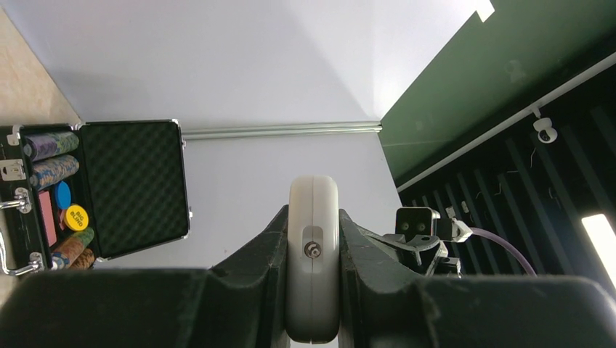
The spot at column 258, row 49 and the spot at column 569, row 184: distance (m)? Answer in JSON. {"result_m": 1.810}
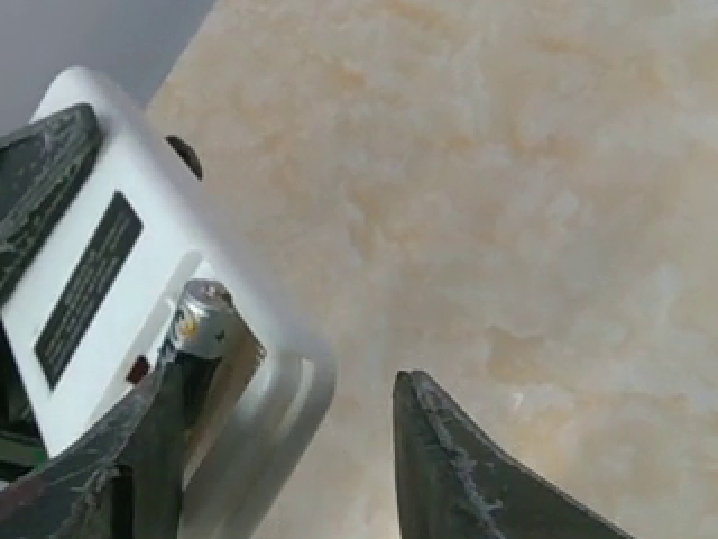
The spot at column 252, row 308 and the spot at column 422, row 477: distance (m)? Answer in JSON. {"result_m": 0.044}
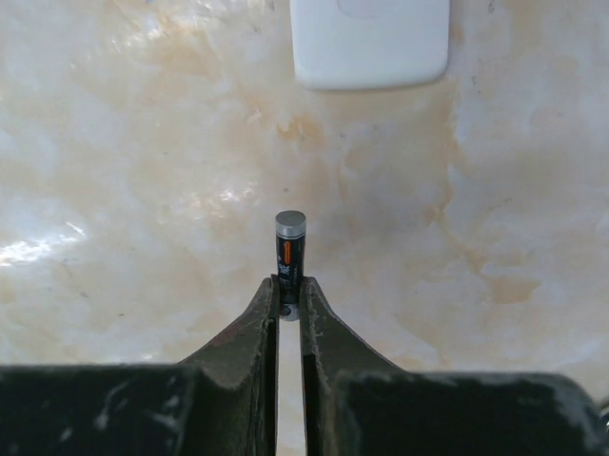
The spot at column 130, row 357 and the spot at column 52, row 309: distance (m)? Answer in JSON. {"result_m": 0.043}
